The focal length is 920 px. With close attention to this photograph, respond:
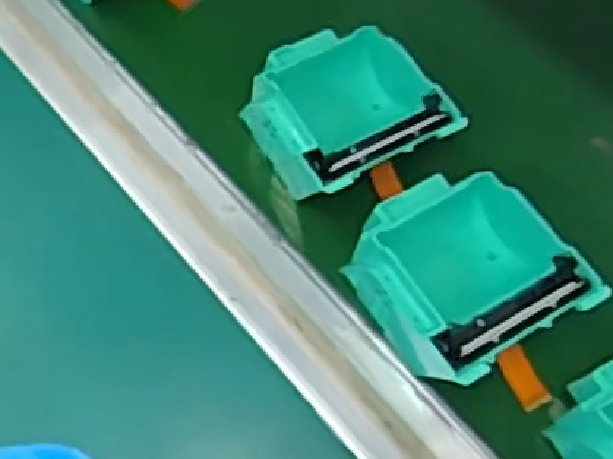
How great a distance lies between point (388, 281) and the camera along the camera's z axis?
0.376 metres

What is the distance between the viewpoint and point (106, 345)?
377 mm

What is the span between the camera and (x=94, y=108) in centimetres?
43.1

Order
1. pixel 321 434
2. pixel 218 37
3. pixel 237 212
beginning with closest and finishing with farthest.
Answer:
pixel 321 434
pixel 237 212
pixel 218 37

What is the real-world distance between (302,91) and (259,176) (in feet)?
0.143

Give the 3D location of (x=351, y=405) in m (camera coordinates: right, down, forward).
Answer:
(0.017, 0.069, 0.379)

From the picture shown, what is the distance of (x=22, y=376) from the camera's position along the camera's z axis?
0.366 metres

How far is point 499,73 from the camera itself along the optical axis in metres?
0.450

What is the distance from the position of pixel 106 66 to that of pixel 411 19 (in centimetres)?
15.7

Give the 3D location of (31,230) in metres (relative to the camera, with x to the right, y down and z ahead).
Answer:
(-0.121, 0.001, 0.398)

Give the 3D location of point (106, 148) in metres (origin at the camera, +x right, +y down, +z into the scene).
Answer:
(-0.093, -0.037, 0.421)

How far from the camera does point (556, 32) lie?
464 millimetres

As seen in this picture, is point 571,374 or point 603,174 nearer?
point 571,374

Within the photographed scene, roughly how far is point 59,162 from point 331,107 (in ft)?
0.424

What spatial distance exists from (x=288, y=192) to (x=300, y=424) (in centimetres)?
10.6

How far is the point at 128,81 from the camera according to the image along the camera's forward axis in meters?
0.443

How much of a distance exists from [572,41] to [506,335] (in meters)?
0.173

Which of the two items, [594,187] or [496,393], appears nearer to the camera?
[496,393]

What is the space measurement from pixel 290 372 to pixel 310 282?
0.041m

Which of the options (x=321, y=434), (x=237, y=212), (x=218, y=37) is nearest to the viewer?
(x=321, y=434)

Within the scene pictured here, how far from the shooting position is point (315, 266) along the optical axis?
16.06 inches

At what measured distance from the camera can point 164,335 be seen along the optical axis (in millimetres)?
382

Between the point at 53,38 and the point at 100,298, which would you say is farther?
the point at 53,38
